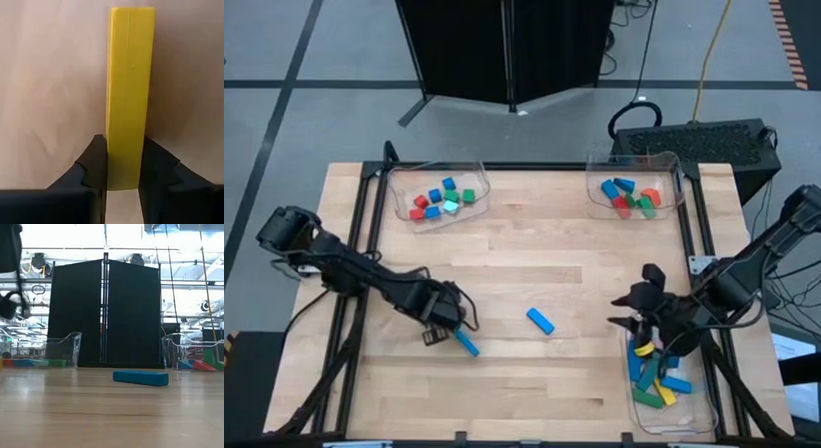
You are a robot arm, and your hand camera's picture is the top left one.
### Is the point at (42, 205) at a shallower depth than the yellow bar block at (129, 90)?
Yes.

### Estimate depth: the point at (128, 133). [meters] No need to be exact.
0.08

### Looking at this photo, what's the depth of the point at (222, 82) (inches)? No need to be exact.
4

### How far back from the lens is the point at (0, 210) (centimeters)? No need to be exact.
3

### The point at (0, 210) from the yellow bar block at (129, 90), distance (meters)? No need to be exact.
0.06

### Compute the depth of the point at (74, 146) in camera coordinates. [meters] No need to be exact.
0.12

